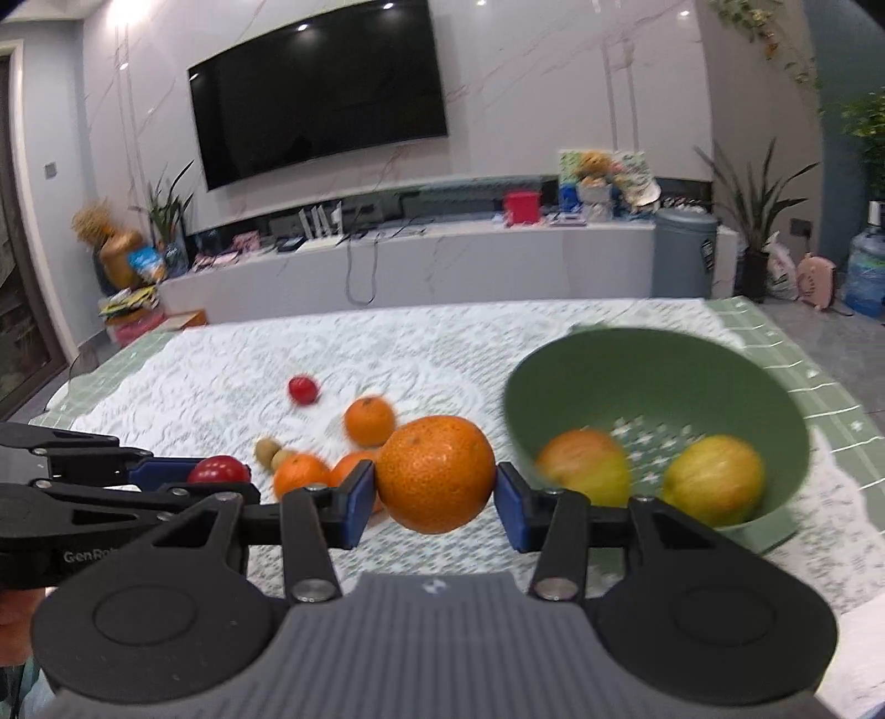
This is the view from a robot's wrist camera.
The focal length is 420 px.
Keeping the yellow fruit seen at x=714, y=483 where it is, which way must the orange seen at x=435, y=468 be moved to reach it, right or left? right
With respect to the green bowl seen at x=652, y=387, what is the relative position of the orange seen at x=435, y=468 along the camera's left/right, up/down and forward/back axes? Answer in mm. left by 173 mm; down by 18 mm; back by 169 mm
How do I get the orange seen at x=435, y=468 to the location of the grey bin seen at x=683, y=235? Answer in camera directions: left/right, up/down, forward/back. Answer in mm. right by 837 mm; up by 492 mm; forward by 1038 mm
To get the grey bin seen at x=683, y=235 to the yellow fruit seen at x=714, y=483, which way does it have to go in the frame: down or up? down
